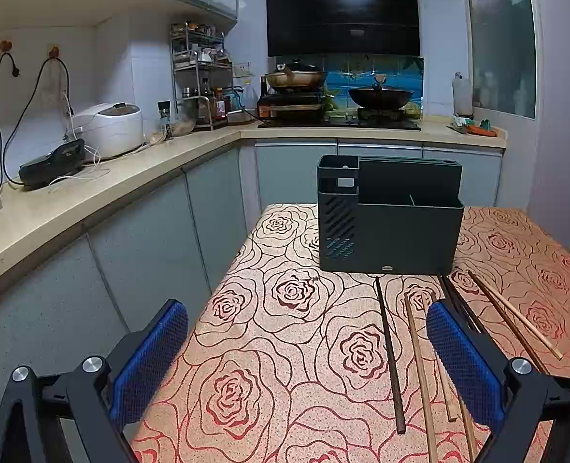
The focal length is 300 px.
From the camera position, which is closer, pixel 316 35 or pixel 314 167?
pixel 314 167

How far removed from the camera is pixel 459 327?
83 millimetres

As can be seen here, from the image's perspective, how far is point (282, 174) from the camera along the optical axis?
1.329m

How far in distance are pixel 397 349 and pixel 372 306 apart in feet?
0.266

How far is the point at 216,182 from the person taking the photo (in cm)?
115.6

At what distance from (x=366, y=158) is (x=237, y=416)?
1.243ft

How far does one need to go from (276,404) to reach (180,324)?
20.0 centimetres

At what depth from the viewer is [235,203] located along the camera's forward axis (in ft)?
4.433

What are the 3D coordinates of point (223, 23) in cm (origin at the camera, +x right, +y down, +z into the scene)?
(-39.6, -125.6, 146.3)

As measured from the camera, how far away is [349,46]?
136.0 cm

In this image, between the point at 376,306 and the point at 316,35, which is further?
the point at 316,35

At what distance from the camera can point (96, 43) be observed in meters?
1.000

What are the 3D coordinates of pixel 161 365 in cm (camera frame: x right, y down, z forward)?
(-4.2, 4.5, 8.7)

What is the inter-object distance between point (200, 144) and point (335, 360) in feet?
2.998

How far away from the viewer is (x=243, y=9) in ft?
4.854

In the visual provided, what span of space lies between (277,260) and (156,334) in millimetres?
410

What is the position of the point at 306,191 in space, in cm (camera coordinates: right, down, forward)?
(9.9, -17.9, 133.8)

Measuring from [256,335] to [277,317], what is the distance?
1.57 inches

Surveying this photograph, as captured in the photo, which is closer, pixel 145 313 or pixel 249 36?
pixel 145 313

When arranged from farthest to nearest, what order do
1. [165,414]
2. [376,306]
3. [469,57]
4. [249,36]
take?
[249,36], [469,57], [376,306], [165,414]

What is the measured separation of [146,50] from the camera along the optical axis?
1.085 meters

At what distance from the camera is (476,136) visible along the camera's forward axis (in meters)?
1.031

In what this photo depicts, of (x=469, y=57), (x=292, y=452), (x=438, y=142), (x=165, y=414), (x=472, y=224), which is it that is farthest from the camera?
(x=469, y=57)
